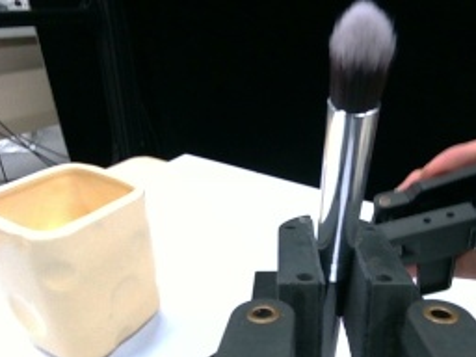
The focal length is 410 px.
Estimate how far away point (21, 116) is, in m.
1.46
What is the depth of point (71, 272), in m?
0.23
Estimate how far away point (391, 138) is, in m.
0.91
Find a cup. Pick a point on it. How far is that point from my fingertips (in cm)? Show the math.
Where the fingertips would meet: at (328, 250), depth ~ 11.4 cm
Cup: at (56, 264), depth ~ 22.5 cm
Ahead = object depth - fingertip depth = 22.5 - 11.4 = 11.1 cm
Right of the fingertips ~ -14.2 cm
Down from the fingertips ~ 1.6 cm
Straight-line distance = sqrt(ahead**2 + right**2 + down**2) = sqrt(11.1**2 + (-14.2)**2 + 1.6**2) = 18.1 cm
